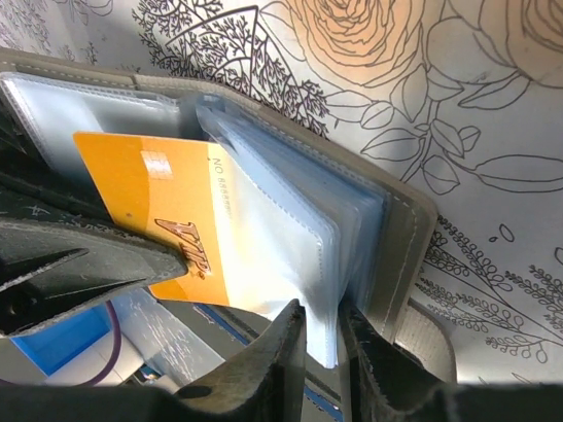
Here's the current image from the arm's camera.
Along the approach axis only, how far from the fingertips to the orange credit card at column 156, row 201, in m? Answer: 0.028 m.
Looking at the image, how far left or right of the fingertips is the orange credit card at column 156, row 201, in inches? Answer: Left by 2.2 in.
